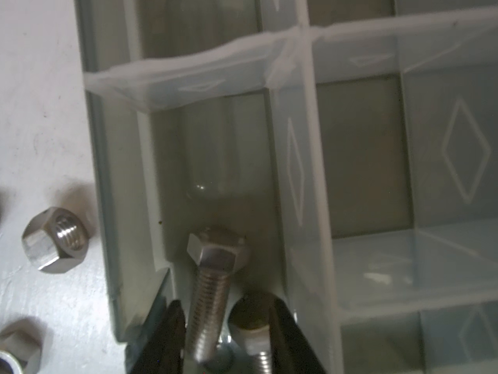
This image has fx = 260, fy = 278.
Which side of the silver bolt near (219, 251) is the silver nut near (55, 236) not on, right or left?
right

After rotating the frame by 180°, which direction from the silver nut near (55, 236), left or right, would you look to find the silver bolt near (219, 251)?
left

